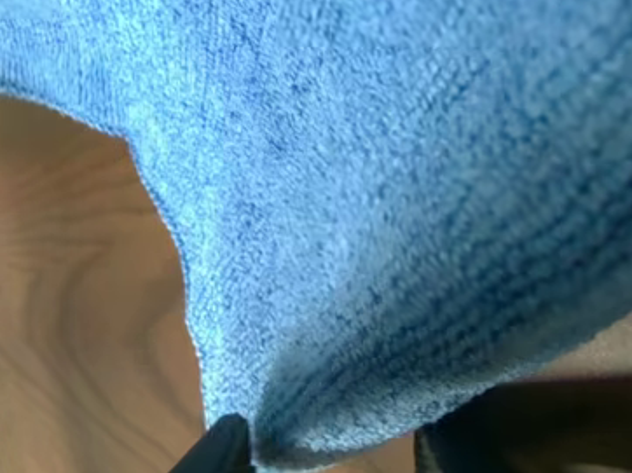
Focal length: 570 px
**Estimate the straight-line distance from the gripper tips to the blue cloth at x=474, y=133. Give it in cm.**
5.8 cm

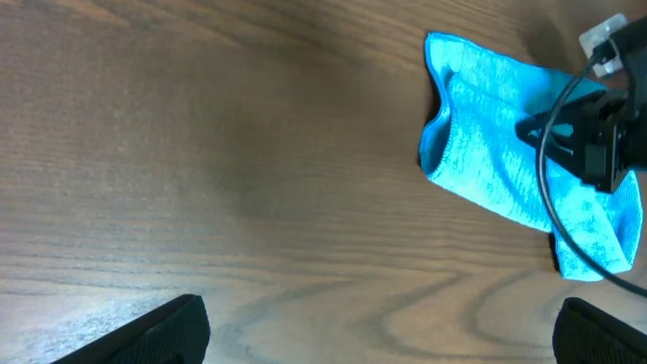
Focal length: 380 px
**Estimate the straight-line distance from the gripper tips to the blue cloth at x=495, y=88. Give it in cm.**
34.2 cm

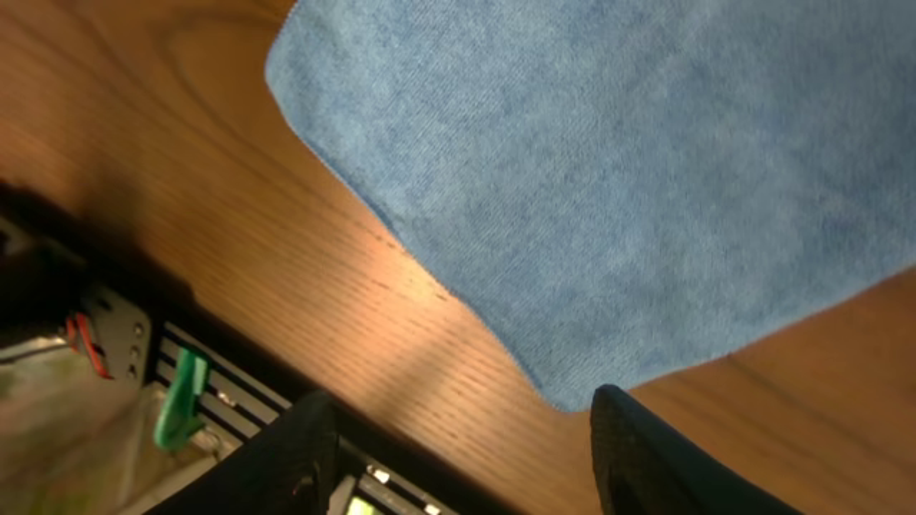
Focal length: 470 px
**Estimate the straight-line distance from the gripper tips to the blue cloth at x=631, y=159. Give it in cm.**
16.1 cm

